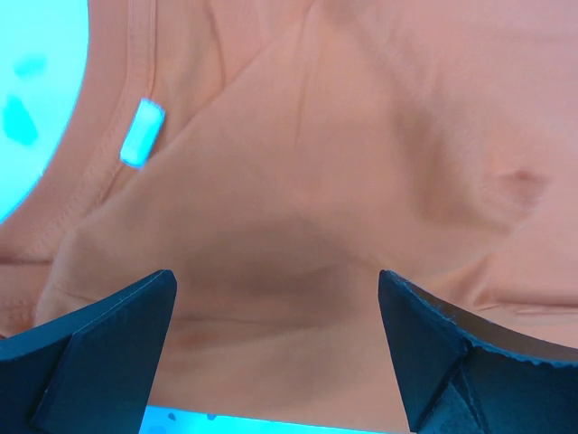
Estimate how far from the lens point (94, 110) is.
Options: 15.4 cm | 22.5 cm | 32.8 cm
15.4 cm

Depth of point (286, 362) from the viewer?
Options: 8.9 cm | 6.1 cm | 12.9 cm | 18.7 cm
18.7 cm

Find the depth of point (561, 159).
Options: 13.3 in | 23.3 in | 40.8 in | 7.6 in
7.6 in

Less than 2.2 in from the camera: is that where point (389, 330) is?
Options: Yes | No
No

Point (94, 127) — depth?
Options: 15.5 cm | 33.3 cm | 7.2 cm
15.5 cm

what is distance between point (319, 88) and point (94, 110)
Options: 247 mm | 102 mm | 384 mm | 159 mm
102 mm

